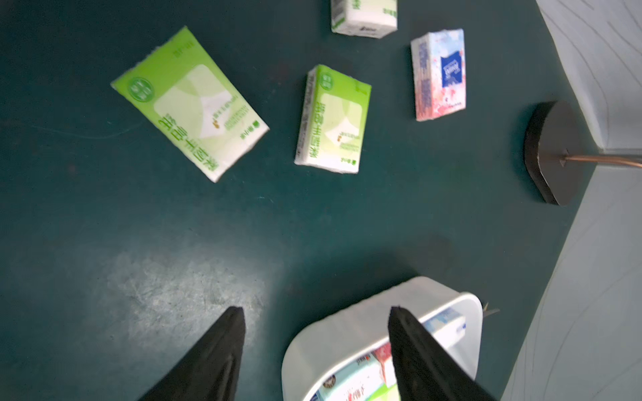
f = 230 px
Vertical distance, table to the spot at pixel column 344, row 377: 6.7 centimeters
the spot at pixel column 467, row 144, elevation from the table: 0.0 centimeters
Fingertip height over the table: 11.5 centimeters
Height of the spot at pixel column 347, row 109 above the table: 2.6 centimeters
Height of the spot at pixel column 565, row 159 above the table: 2.0 centimeters
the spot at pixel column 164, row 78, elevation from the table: 2.9 centimeters
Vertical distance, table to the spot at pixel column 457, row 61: 2.4 centimeters
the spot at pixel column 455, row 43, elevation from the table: 2.4 centimeters
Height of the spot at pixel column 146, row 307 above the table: 0.0 centimeters
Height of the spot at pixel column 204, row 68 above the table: 2.8 centimeters
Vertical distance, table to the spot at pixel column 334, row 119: 2.7 centimeters
